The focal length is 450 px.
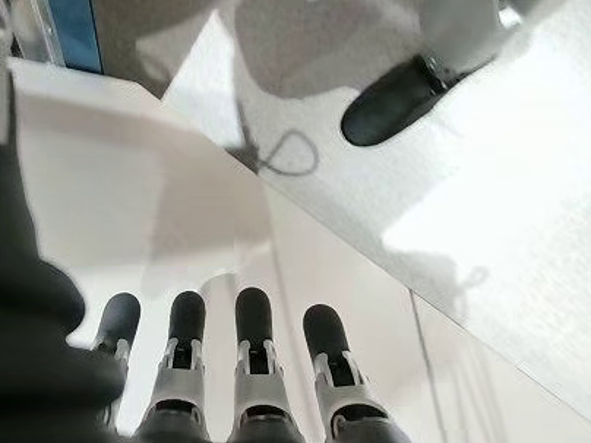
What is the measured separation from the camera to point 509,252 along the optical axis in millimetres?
593

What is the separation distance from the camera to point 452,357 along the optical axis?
0.399 metres

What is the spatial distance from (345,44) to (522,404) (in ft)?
1.315

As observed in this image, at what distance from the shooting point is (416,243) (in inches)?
23.68

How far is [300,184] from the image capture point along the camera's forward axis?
23.64 inches

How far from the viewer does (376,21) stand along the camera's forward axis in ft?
1.828

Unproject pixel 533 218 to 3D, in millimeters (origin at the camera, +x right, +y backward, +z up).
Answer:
(255, -583, 4)

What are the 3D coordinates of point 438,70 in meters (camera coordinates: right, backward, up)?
(0.139, -0.510, 0.154)

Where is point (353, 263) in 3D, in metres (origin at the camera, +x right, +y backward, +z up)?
(0.052, -0.454, -0.040)

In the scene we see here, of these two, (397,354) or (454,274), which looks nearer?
(397,354)

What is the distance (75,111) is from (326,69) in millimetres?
337

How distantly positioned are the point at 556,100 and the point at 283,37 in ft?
0.981

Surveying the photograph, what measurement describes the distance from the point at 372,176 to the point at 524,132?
0.516 feet

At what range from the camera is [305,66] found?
0.574 m

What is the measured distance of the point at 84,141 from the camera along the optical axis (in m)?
0.289

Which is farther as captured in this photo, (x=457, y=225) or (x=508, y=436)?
(x=457, y=225)

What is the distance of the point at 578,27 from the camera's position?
0.539 meters

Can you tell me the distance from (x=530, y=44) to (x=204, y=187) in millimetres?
393

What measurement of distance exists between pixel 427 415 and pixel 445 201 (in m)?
0.349

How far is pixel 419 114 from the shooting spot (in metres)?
0.558
